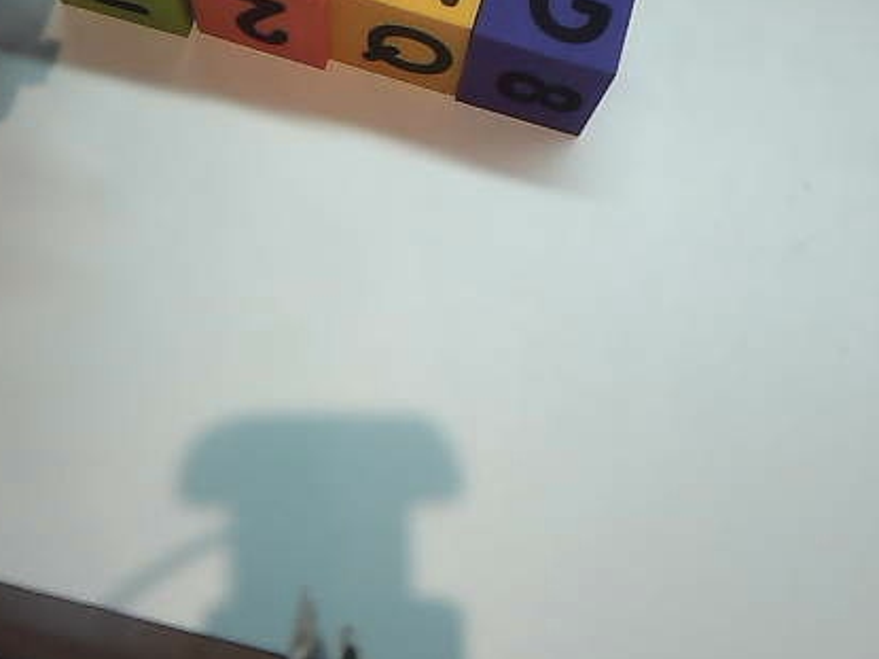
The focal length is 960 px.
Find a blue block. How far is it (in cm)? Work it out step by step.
Location: (551, 22)
Edges: (483, 3), (621, 45)
Apparent size = √((621 − 483)² + (45 − 3)²) = 144 px
True size ≈ 4.9 cm
Depth = focal length × true size / apparent size = 960 × 4.9 / 144 = 32.7 cm
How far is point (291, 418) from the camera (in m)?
0.338
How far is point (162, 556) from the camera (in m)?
0.323
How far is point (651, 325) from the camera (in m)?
0.360
